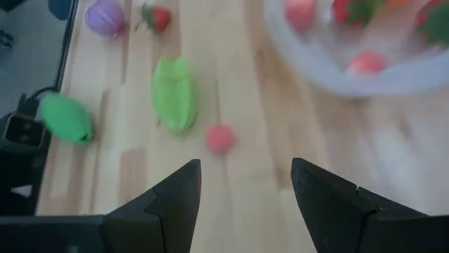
Along the viewing direction, how far away is the pink ball at (220, 138)? No need to be exact. Spell it out.
Two hundred seven millimetres
To pick up the pink ball at (220, 138), how wide is it across? No need to be exact. Spell it out.
Twenty-eight millimetres
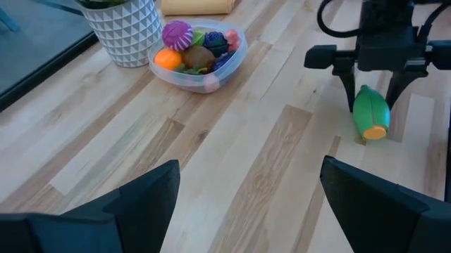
Along the viewing direction, how far away is the cob at (371, 112)? No need to be exact. Spell it out.
Three hundred twenty-one millimetres
